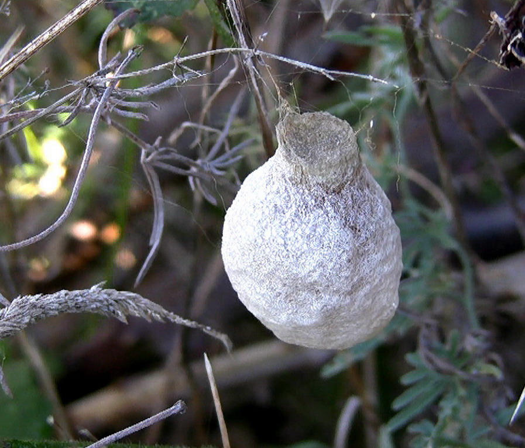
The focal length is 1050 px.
distance camera to the dried plant stem at (224, 377): 14.2cm.
range to the point at (343, 133): 8.0cm.
the point at (268, 255) z distance from camera: 8.0cm.
the point at (373, 241) z distance from camera: 8.1cm.
the point at (257, 194) depth estimate: 8.2cm.
